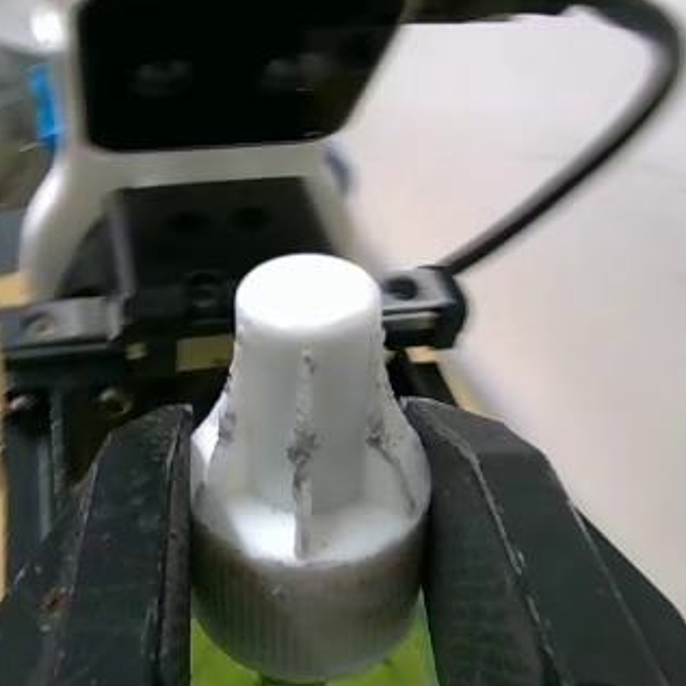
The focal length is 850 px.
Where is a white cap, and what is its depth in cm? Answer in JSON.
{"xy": [310, 472], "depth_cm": 7.9}
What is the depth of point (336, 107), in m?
0.128
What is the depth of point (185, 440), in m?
0.089
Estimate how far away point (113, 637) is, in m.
0.062
